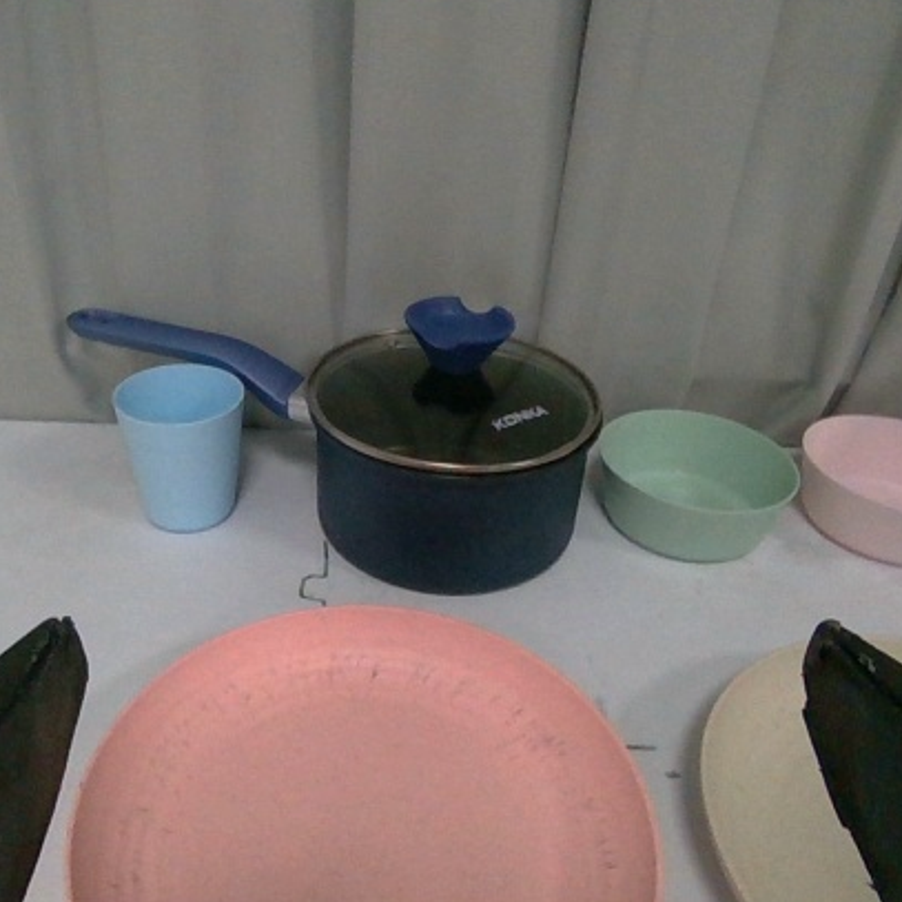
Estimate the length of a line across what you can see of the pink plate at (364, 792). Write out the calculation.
Actual span ≈ 22.3 cm
Edges: (83, 782), (643, 782)
Span in pixels = 643 - 83 = 560 px
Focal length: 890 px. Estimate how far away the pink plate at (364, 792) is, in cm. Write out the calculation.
Depth = focal length × actual span / span in pixels = 890 × 22.3 / 560 = 35.4 cm
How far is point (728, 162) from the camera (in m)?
0.510
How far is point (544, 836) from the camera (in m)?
0.362
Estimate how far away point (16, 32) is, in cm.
48.7
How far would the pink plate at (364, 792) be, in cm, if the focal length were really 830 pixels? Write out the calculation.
Depth = focal length × actual span / span in pixels = 830 × 22.3 / 560 = 33.1 cm
